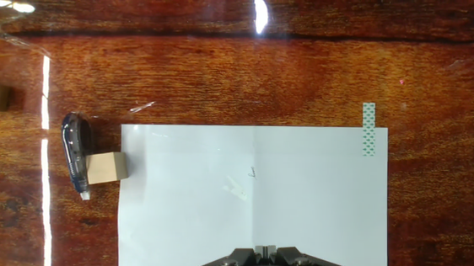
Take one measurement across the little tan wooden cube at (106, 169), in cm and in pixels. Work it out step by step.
Actual size ≈ 3.0 cm
Opposite edges: (104, 153), (108, 182)
Apparent size = √((108 - 104)² + (182 - 153)²) = 29 px
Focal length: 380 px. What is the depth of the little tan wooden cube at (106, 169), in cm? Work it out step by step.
Distance = focal length · actual size / apparent size = 380 · 3.0 / 29 = 39.3 cm
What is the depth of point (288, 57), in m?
0.427
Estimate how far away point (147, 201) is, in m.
0.427
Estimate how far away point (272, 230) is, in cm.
42.6
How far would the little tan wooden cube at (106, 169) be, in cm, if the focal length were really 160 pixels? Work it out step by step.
Distance = focal length · actual size / apparent size = 160 · 3.0 / 29 = 16.6 cm
